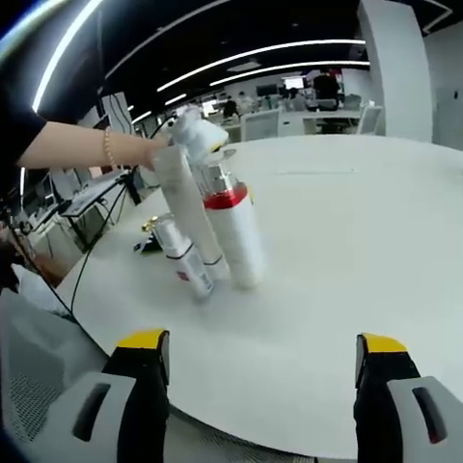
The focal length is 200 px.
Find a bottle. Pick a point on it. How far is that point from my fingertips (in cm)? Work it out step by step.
Where the fingertips would meet: at (270, 322), depth ≈ 12.8 cm
Bottle: at (178, 248), depth ≈ 19.8 cm
Forward = object depth − fingertip depth = 19.8 − 12.8 = 7.0 cm
Right of the fingertips ≈ -8.8 cm
Down from the fingertips ≈ -4.6 cm
Total distance = √(forward² + right² + down²) = √(7.0² + (-8.8)² + (-4.6)²) = 12.1 cm
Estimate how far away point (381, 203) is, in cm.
34.6
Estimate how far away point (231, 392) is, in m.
0.15
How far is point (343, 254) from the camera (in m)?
0.27
